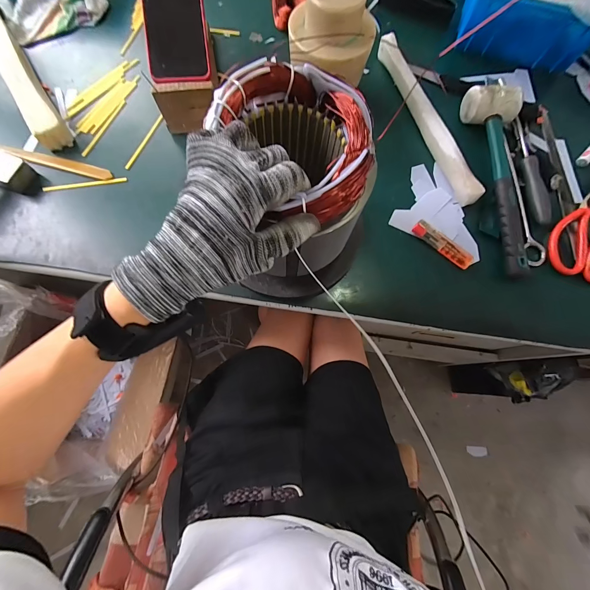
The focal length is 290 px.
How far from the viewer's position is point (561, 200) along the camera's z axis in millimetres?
414

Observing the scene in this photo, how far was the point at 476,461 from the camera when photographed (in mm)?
1001

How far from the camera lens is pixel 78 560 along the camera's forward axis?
1.255 feet

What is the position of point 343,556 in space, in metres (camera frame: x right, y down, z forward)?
(0.037, 0.198, 0.222)

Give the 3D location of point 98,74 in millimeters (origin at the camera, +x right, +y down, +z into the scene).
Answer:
(-307, -345, 458)

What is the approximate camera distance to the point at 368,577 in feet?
0.71

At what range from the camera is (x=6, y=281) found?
0.65 metres

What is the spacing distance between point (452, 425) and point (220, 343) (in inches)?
34.18

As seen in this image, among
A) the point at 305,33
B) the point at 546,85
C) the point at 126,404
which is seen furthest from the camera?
the point at 126,404

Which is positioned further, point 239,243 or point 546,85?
point 546,85

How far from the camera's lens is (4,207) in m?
0.40

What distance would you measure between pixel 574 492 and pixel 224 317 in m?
1.34

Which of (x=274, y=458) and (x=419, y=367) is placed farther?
(x=419, y=367)

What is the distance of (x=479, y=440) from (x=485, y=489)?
15.2cm

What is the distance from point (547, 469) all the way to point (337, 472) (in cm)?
103.8

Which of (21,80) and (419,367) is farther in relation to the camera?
(419,367)

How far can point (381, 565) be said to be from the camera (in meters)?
0.23

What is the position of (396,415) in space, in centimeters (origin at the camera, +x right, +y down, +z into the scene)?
(33.9, 40.1, 97.7)

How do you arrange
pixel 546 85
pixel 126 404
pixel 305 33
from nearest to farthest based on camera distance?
pixel 305 33
pixel 546 85
pixel 126 404

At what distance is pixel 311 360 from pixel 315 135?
416 millimetres

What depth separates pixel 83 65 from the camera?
1.509 feet

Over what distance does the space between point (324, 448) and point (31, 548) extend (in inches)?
13.21

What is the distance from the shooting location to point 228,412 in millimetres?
466
